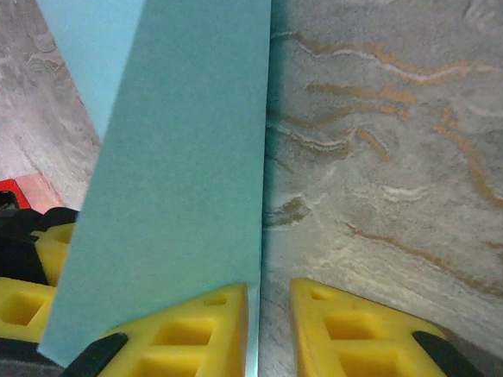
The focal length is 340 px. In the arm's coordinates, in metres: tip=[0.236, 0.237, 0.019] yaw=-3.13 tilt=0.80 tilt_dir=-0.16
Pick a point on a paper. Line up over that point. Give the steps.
Paper: pixel (167, 230)
Spot straight below the gripper: (284, 287)
Gap right in the image ≈ -0.007 m
Gap up in the image ≈ 0.028 m
Image right, in the arm's axes = (cos(yaw), sin(yaw)) = (cos(-3.13), sin(-3.13)) = (-1.000, -0.012)
Image up, in the arm's axes = (-sin(yaw), cos(yaw)) = (0.012, -1.000)
Move = gap right * image right + gap up * image up = -0.007 * (-1.000, -0.012) + 0.028 * (0.012, -1.000) = (0.007, -0.028) m
Goal = tip + move = (0.236, 0.237) + (0.007, -0.028) = (0.243, 0.209) m
Distance to move = sqrt(0.007^2 + (-0.028)^2) = 0.029 m
Lined up before the move (within 0.02 m)? 0.029 >= 0.02, so no
